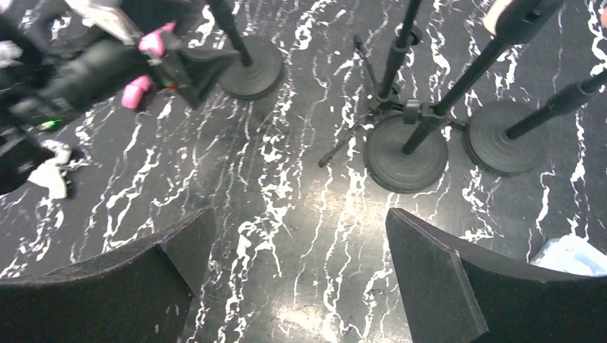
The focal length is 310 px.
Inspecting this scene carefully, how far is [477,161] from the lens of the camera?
42.5 centimetres

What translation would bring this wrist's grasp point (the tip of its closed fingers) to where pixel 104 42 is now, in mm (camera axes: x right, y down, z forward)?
(-174, -136, 122)

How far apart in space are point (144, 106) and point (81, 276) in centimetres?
50.1

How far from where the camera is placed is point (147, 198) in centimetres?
47.0

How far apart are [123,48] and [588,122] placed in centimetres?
58.0

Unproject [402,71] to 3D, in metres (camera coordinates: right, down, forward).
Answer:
(0.150, -0.158, 0.472)

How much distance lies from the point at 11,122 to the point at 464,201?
19.54 inches

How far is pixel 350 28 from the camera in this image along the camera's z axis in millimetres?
496

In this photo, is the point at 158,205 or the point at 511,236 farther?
the point at 158,205

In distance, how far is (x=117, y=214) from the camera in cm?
47.0

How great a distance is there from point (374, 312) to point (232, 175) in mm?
275

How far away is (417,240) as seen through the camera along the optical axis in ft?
0.36

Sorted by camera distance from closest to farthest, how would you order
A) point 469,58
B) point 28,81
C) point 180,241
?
point 180,241 → point 28,81 → point 469,58

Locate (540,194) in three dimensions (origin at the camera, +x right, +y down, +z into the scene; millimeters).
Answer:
(319, 26, 415)

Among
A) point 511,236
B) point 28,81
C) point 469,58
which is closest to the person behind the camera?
point 28,81

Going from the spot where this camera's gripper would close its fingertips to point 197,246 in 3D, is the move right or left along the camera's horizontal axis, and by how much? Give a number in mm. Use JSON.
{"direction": "left", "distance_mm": 42}

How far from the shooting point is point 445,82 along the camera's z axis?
0.46 metres

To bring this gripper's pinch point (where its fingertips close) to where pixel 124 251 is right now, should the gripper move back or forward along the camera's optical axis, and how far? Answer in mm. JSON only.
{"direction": "back", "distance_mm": 58}

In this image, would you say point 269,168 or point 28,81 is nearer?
point 28,81

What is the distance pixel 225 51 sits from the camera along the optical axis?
0.34m

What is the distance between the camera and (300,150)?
18.17 inches

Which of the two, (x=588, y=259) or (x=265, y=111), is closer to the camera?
(x=588, y=259)

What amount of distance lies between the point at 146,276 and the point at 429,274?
85 millimetres

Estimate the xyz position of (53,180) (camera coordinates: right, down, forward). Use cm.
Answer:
(-38.7, 0.9, 47.4)

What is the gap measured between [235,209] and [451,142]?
0.33 metres

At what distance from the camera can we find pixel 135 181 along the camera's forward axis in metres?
0.48

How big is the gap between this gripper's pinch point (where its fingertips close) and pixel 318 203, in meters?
0.29
